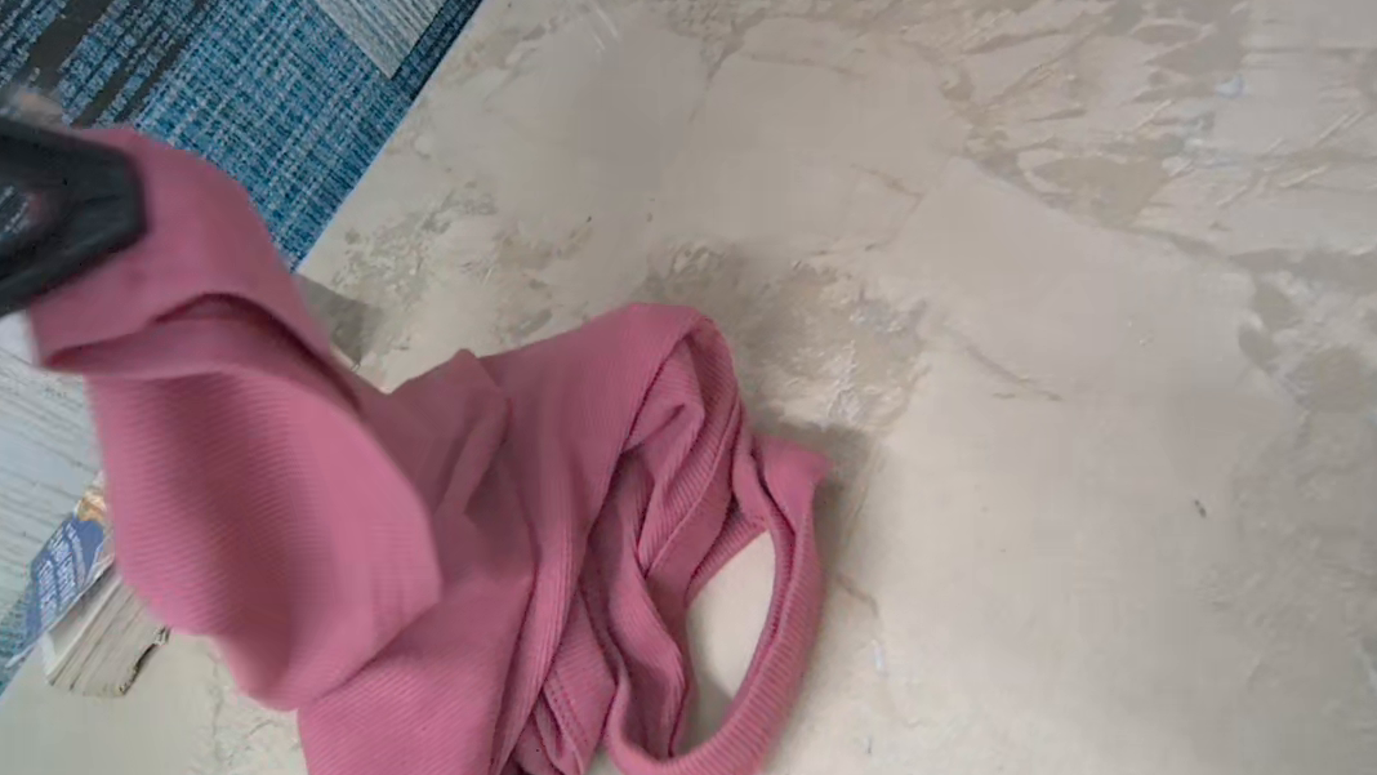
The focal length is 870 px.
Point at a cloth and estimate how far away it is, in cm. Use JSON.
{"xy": [480, 549], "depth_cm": 25.0}
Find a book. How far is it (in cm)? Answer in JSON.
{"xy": [72, 549], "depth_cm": 46.7}
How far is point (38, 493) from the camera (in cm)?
55.7
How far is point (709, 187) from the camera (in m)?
0.389
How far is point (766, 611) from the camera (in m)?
0.277
